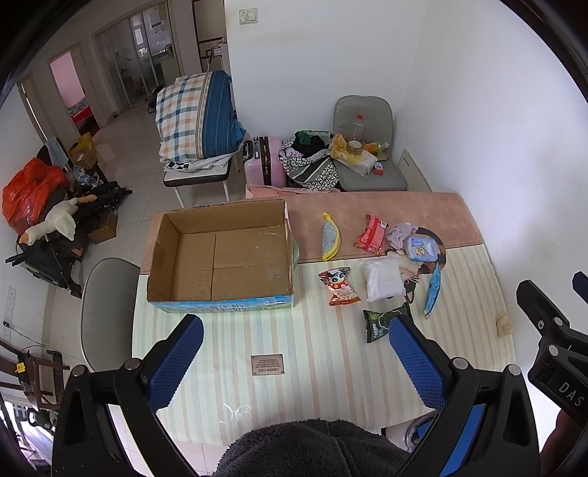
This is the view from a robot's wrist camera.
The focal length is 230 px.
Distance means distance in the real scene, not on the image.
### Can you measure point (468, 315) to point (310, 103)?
Around 126.5 centimeters, point to point.

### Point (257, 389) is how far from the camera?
Maybe 43.6 centimeters.

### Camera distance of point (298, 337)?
Maybe 50.0 centimeters.

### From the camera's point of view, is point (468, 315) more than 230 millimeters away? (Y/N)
Y

